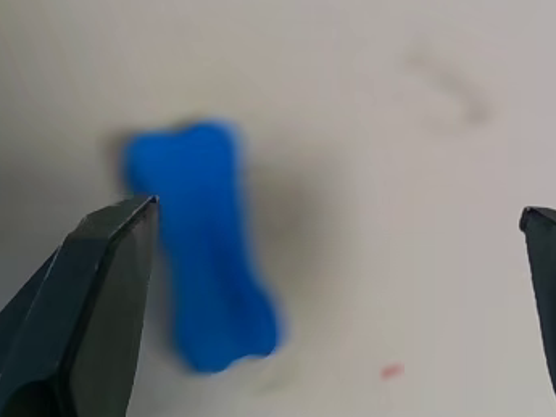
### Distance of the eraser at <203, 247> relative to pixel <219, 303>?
They're about 1.6 cm apart.

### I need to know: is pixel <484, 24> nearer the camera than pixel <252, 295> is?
no

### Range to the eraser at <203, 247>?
That's 18.1 cm.

